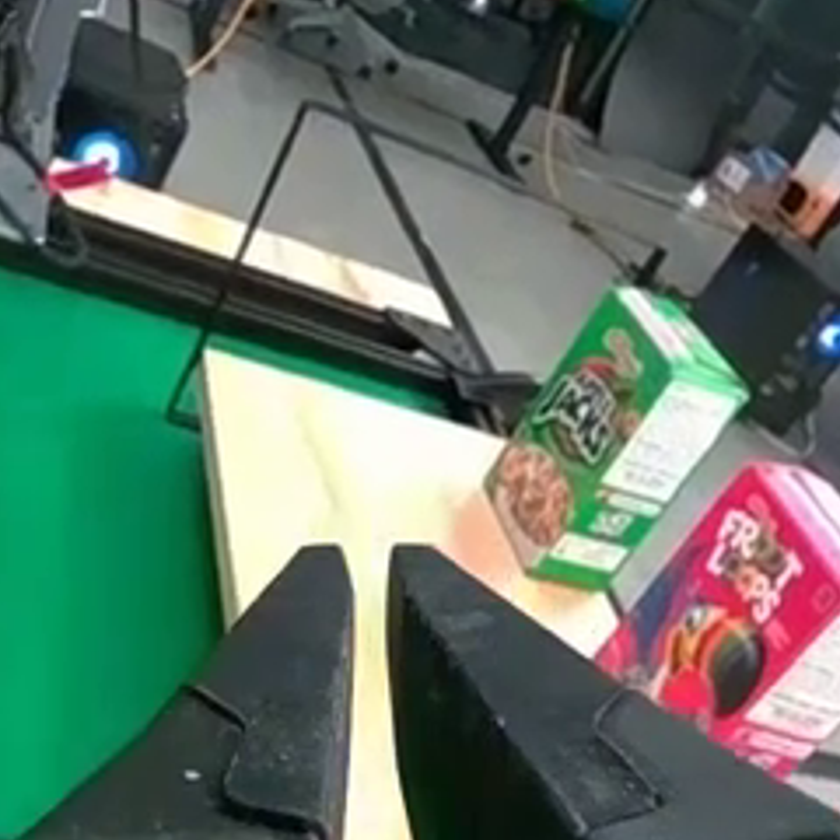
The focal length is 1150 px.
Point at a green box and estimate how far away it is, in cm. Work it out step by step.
Pixel: (642, 400)
Endpoints: (518, 559), (694, 323)
Apparent size = √((694 - 518)² + (559 - 323)²) = 294 px
Actual size ≈ 13.1 cm
Distance = focal length · actual size / apparent size = 1150 · 13.1 / 294 = 51.2 cm
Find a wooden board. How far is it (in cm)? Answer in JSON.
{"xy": [344, 470], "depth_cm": 53.6}
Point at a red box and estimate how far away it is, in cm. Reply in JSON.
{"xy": [782, 617], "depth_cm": 38.3}
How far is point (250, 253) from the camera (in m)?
0.77
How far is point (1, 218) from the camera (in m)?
0.65
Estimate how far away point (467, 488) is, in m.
0.56
